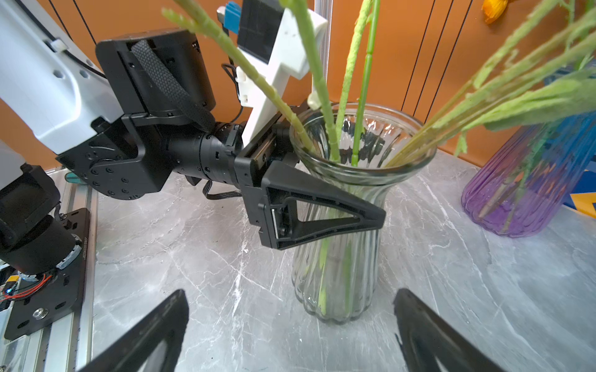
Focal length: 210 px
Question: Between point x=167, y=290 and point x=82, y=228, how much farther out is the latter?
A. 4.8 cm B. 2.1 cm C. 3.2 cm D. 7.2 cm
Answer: D. 7.2 cm

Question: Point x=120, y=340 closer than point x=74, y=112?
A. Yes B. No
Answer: A. Yes

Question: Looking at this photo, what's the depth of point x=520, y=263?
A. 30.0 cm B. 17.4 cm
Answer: A. 30.0 cm

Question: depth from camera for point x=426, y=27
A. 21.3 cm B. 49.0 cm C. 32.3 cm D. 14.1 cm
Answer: B. 49.0 cm

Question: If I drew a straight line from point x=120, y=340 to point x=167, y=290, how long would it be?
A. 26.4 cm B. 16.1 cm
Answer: A. 26.4 cm

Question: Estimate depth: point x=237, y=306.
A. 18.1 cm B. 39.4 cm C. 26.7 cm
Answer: C. 26.7 cm

